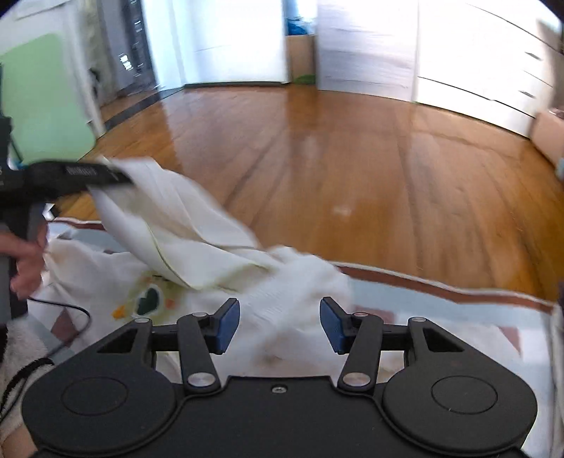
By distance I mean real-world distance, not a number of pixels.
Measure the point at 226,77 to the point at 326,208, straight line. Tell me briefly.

It's about 1225 mm.

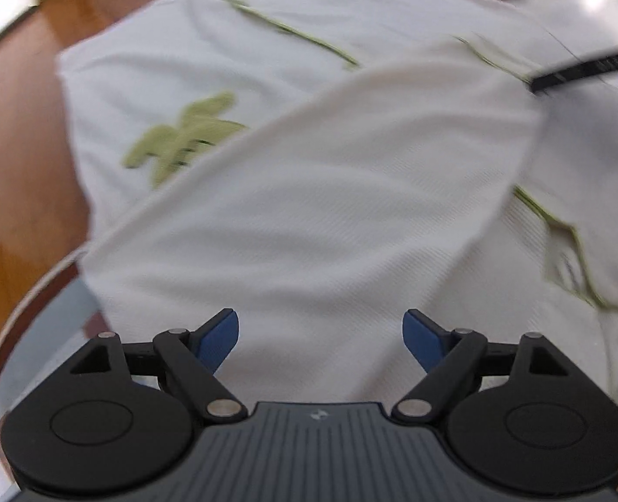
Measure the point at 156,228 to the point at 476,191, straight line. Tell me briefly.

It's about 228 mm.

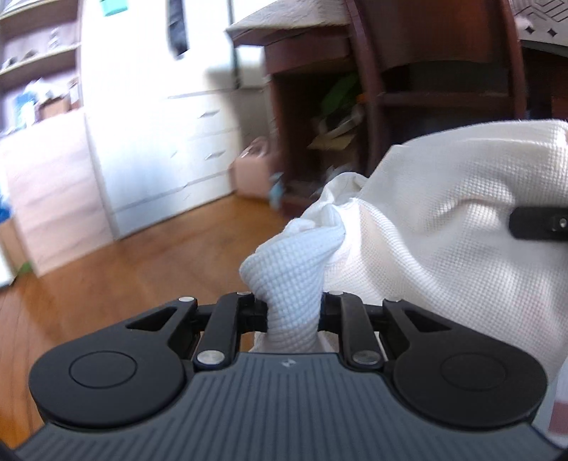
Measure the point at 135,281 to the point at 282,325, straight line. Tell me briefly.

It's about 795 mm.

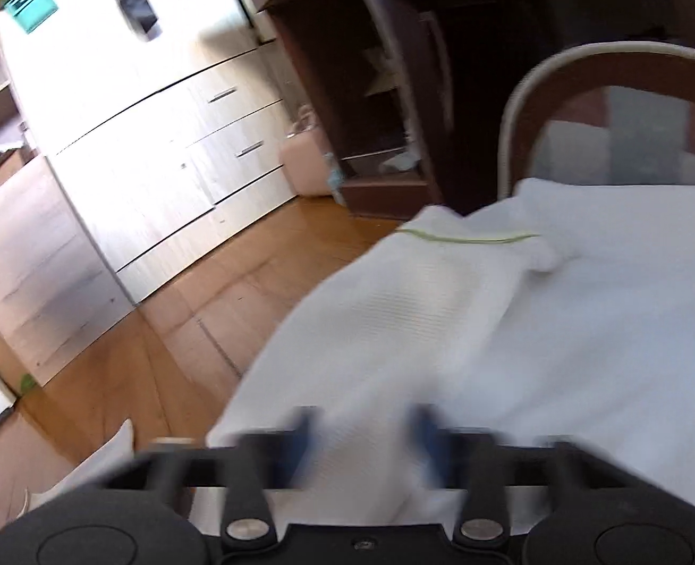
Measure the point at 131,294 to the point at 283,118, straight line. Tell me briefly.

It's about 779 mm.

